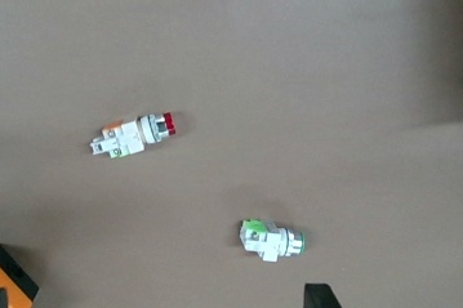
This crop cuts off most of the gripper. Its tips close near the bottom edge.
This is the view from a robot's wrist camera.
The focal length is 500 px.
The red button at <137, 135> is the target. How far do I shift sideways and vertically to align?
left by 4.2 centimeters, up by 0.8 centimeters

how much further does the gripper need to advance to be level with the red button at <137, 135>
approximately 31.9 centimeters

